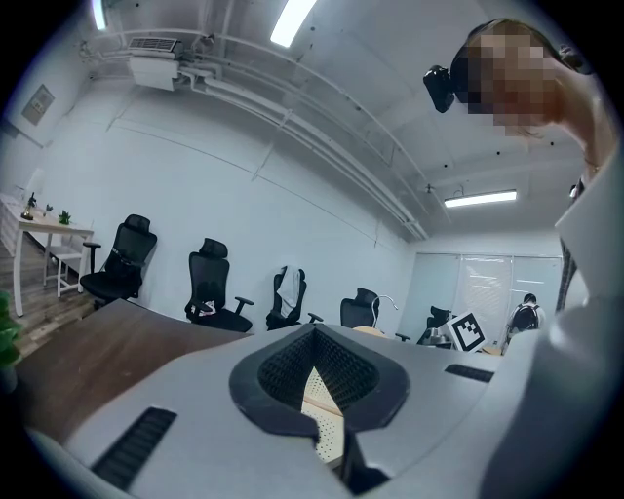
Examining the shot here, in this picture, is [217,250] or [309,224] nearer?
[217,250]

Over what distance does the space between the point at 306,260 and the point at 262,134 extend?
2021mm

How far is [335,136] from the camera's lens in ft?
7.135

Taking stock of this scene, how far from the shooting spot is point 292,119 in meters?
1.390

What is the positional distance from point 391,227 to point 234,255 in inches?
128.45

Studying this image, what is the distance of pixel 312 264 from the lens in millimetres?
2170

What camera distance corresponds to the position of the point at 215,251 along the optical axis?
1465 mm

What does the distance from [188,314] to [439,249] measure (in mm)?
4451

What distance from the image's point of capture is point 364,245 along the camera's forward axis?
2.703 m

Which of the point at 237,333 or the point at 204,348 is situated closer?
the point at 204,348

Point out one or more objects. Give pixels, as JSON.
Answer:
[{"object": "basket", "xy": [322, 423]}]

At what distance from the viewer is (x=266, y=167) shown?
185.2 centimetres

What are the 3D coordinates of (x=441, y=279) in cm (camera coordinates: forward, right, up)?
(256.4, 283.6, -60.5)

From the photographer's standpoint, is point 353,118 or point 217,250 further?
point 353,118

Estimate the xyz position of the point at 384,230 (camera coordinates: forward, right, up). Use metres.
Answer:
(3.056, 1.644, 0.465)

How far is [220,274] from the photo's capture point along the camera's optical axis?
1.511 m

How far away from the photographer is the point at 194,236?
145.6 centimetres

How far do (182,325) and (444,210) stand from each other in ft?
12.331
